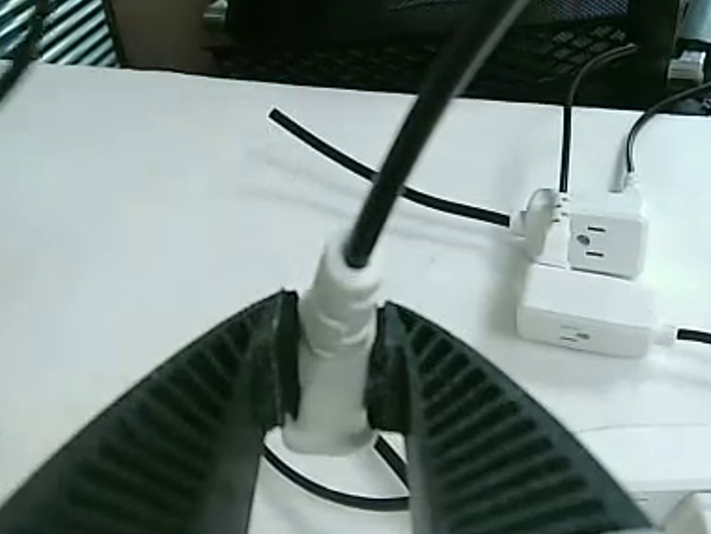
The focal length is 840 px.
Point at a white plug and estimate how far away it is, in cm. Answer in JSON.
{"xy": [336, 400], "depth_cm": 13.2}
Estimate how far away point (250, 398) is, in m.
0.111
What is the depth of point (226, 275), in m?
0.364
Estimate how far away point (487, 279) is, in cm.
35.1
